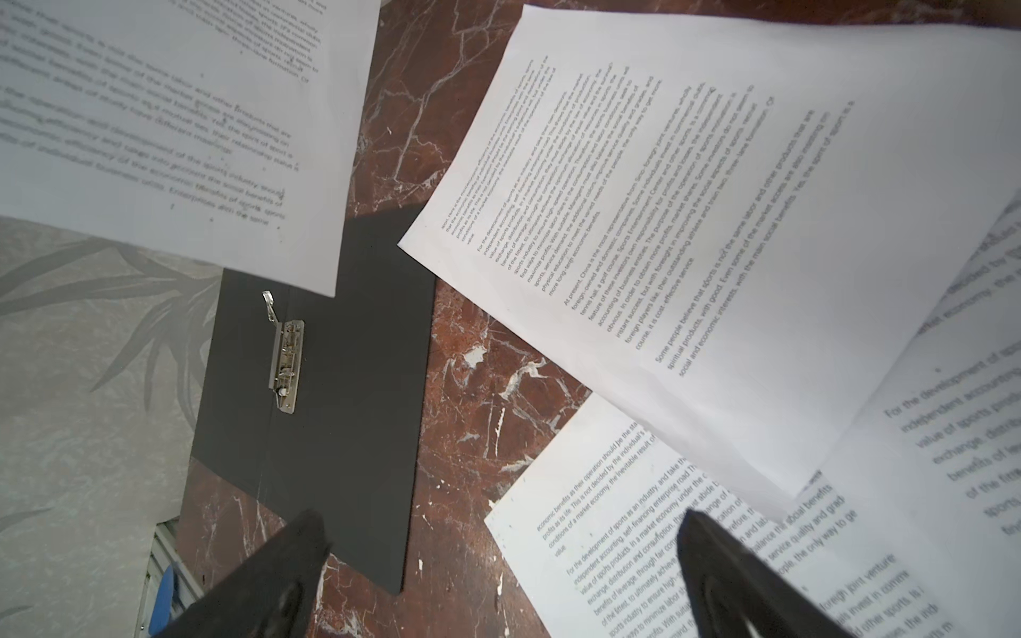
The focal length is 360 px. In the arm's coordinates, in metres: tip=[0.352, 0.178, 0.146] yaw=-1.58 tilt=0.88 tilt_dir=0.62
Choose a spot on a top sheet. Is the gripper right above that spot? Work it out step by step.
Top sheet: pixel (714, 207)
Where the gripper would land: (633, 459)
Error right in the picture ≈ 0.055 m
Error up in the picture ≈ 0.128 m
Picture right, in the arm's axes = (cos(yaw), sin(yaw)) = (cos(-1.58), sin(-1.58)) = (-0.009, -1.000)
Picture up, in the arm's axes = (-sin(yaw), cos(yaw)) = (1.000, -0.009)
Move = error right * picture right + error up * picture up = 0.055 * (-0.009, -1.000) + 0.128 * (1.000, -0.009) = (0.128, -0.056) m
Goal = tip + move = (0.352, 0.178) + (0.128, -0.056) = (0.480, 0.122) m
Length of the move = sqrt(0.128^2 + (-0.056)^2) = 0.140 m
Lined up (within 0.02 m)? 0.140 >= 0.02, so no
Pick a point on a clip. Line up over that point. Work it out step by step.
Clip: pixel (285, 366)
Where the gripper would land: (633, 459)
Error right in the picture ≈ -0.392 m
Error up in the picture ≈ 0.070 m
Picture right, in the arm's axes = (cos(yaw), sin(yaw)) = (cos(-1.58), sin(-1.58)) = (-0.009, -1.000)
Picture up, in the arm's axes = (-sin(yaw), cos(yaw)) = (1.000, -0.009)
Move = error right * picture right + error up * picture up = -0.392 * (-0.009, -1.000) + 0.070 * (1.000, -0.009) = (0.074, 0.391) m
Goal = tip + move = (0.352, 0.178) + (0.074, 0.391) = (0.426, 0.569) m
Length of the move = sqrt(0.074^2 + 0.391^2) = 0.398 m
Lined up already (within 0.02 m)? 0.398 >= 0.02, so no
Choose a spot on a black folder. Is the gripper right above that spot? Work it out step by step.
Black folder: pixel (327, 457)
Where the gripper would land: (633, 459)
Error right in the picture ≈ -0.297 m
Error up in the picture ≈ -0.020 m
Picture right, in the arm's axes = (cos(yaw), sin(yaw)) = (cos(-1.58), sin(-1.58)) = (-0.009, -1.000)
Picture up, in the arm's axes = (-sin(yaw), cos(yaw)) = (1.000, -0.009)
Move = error right * picture right + error up * picture up = -0.297 * (-0.009, -1.000) + (-0.020) * (1.000, -0.009) = (-0.017, 0.297) m
Goal = tip + move = (0.352, 0.178) + (-0.017, 0.297) = (0.335, 0.475) m
Length of the move = sqrt((-0.017)^2 + 0.297^2) = 0.297 m
Lined up (within 0.02 m)? 0.297 >= 0.02, so no
